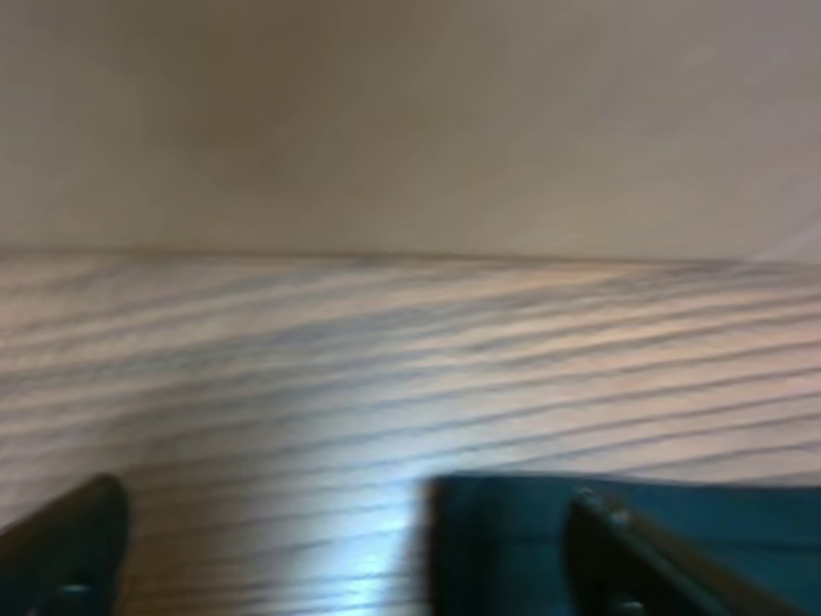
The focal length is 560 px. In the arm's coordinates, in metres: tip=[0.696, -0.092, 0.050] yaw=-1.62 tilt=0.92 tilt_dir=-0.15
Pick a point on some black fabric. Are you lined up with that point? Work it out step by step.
Black fabric: pixel (803, 538)
Spot straight below the gripper: (321, 530)
Error right in the picture ≈ 0.134 m
Error up in the picture ≈ 0.000 m
Picture right, in the arm's axes = (cos(yaw), sin(yaw)) = (cos(-1.62), sin(-1.62)) = (-0.049, -0.999)
Picture up, in the arm's axes = (-sin(yaw), cos(yaw)) = (0.999, -0.049)
Move = error right × picture right + error up × picture up = 0.134 × (-0.049, -0.999) + 0.000 × (0.999, -0.049) = (-0.007, -0.134) m
Goal = tip + move = (0.696, -0.092) + (-0.007, -0.134) = (0.689, -0.226) m
Distance to move = √((-0.007)² + (-0.134)²) = 0.134 m
Lined up (within 0.02 m)? 0.134 ≥ 0.02, so no
